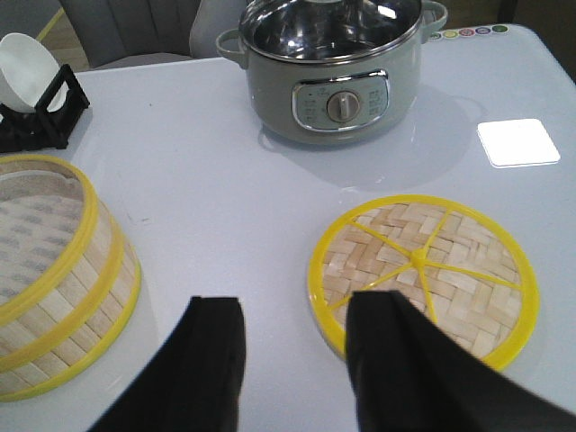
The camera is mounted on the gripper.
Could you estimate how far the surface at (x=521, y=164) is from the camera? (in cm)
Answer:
56.1 centimeters
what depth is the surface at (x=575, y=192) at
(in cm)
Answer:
52.2 centimeters
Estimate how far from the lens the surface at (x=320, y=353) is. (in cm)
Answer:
42.6 centimeters
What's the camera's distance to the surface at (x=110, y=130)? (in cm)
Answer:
71.6 centimeters
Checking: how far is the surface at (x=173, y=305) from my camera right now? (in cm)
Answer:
48.2 centimeters
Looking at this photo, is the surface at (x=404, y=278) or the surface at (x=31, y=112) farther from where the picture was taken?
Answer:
the surface at (x=31, y=112)
